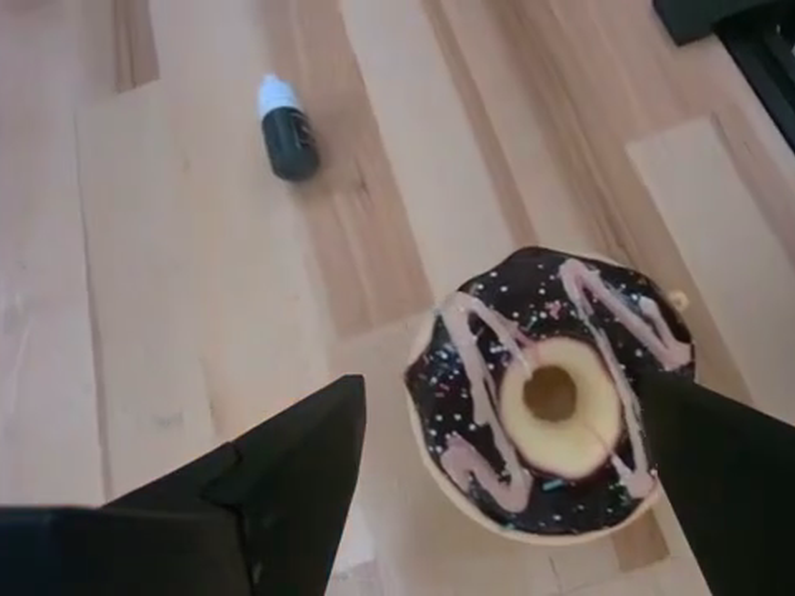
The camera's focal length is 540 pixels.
The displacement from the fingertips to the chocolate-iced donut in the end-effector frame is 12 mm to the right, 17 mm down and 28 mm forward.
